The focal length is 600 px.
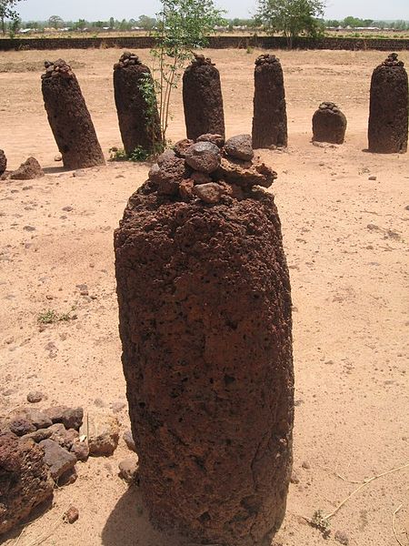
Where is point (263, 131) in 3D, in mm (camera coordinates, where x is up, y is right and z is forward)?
(2659, 1103, 11289)

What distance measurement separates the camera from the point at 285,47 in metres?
26.4

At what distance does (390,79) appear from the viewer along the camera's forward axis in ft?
35.2

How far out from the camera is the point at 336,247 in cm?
641

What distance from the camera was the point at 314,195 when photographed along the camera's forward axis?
8.18 meters

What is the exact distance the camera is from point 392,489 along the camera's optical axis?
3129mm

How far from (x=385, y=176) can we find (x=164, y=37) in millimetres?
4606

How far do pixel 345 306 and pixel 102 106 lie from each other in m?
13.7

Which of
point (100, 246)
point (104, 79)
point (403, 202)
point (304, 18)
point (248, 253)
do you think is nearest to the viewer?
point (248, 253)

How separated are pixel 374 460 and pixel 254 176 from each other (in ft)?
6.26

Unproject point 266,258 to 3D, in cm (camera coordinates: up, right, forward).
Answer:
(6, 24, 235)

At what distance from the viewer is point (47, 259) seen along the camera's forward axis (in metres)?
6.27

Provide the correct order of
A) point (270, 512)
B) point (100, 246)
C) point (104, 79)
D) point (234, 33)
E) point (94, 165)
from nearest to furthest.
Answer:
point (270, 512), point (100, 246), point (94, 165), point (104, 79), point (234, 33)

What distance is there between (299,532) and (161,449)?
83 cm

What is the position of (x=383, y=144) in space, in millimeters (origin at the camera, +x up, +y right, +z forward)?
(2359, 3276, 11008)

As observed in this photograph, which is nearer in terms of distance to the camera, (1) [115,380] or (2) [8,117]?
(1) [115,380]

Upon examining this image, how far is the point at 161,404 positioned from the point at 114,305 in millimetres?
2977

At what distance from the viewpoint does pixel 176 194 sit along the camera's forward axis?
2297mm

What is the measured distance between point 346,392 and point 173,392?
6.35 feet

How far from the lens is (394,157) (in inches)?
415

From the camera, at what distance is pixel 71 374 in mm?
4336

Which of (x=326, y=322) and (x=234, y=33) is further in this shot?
(x=234, y=33)

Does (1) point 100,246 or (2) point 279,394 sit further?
(1) point 100,246
